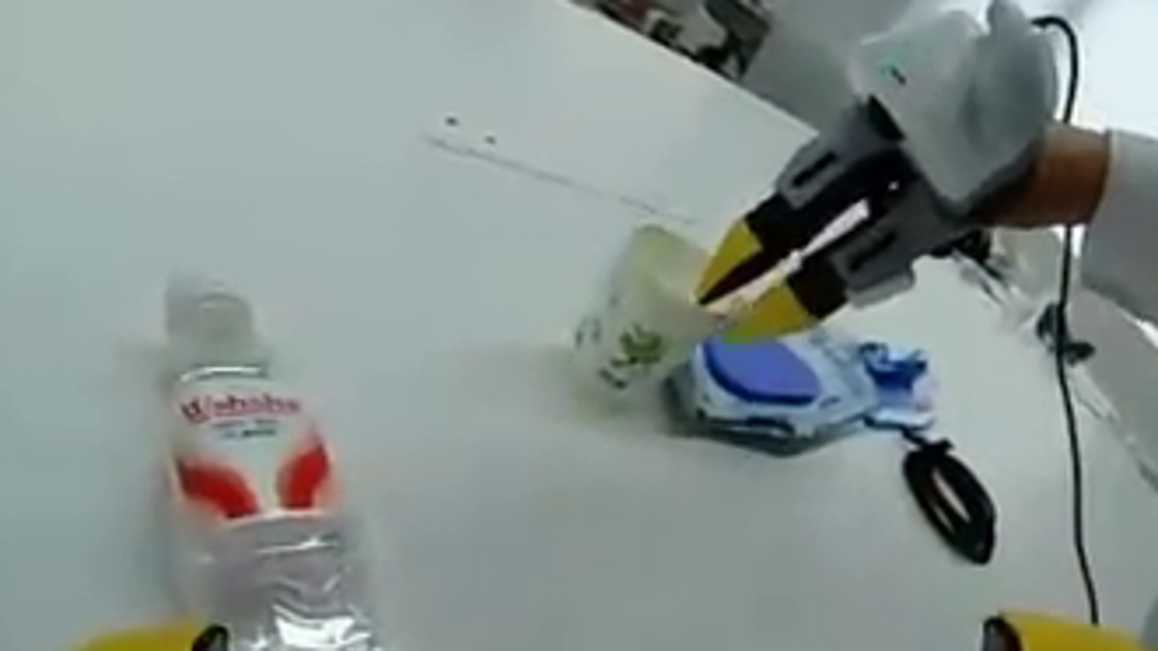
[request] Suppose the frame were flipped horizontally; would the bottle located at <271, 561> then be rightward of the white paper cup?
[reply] yes
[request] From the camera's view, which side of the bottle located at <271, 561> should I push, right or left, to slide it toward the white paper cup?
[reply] left
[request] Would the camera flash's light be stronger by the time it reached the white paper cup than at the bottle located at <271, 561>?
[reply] no
